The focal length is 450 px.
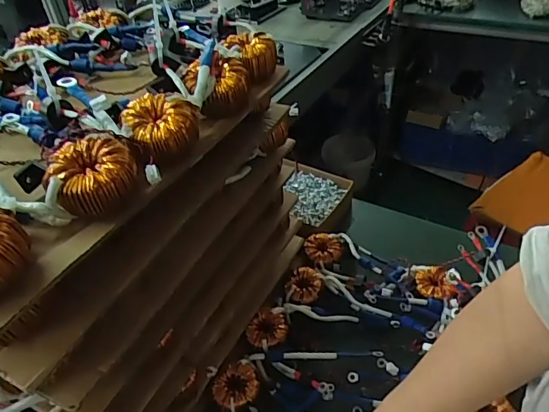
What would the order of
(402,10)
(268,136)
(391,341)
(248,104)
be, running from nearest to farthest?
(248,104) < (268,136) < (391,341) < (402,10)

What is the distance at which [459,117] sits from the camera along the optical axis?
1779mm

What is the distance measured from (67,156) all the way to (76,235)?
5.8cm

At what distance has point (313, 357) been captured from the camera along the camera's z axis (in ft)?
1.877

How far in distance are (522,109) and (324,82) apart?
3.070ft

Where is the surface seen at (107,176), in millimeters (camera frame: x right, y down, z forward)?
(-117, -21, 312)

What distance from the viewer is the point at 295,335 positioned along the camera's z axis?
600mm

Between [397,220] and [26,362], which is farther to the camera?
[397,220]

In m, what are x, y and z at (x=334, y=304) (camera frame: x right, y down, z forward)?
(0.085, 0.141, 0.636)

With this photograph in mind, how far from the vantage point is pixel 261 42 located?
0.462 meters

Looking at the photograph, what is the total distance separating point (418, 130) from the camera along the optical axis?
181.5 cm

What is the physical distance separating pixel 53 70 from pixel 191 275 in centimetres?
25.0

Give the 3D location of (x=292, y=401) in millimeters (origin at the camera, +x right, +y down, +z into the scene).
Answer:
(23, 244, 558)

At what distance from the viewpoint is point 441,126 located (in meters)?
1.807

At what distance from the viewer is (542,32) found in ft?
4.687

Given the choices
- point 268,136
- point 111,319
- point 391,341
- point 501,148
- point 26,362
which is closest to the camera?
point 26,362

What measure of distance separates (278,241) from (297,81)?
737mm

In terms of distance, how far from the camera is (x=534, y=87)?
1923 millimetres

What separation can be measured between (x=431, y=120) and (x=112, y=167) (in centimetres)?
166.8

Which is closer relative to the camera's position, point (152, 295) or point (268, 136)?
point (152, 295)

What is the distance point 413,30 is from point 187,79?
1.343m

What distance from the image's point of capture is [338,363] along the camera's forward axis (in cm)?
56.9

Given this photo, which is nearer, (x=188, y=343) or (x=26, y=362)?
(x=26, y=362)
